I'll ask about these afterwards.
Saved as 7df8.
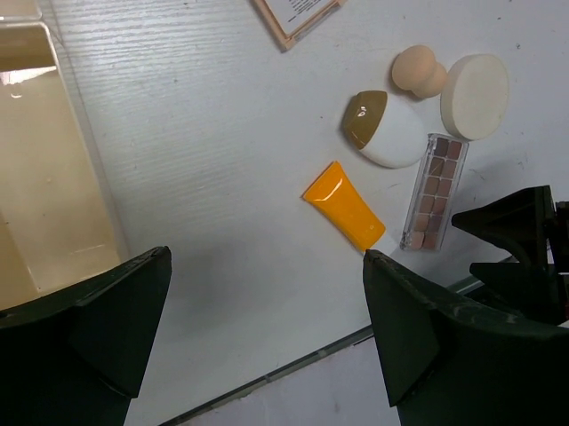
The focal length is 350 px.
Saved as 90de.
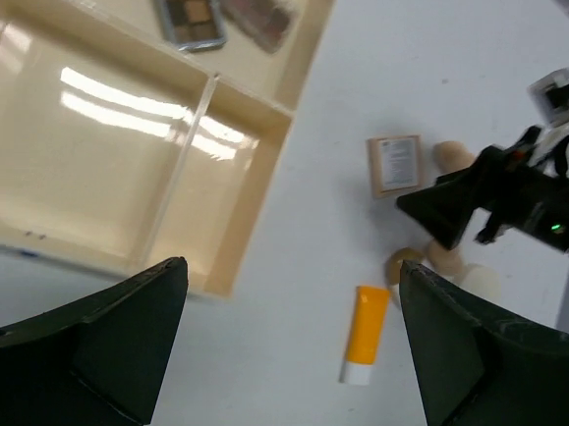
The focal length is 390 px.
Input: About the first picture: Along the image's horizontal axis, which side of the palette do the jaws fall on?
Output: Left
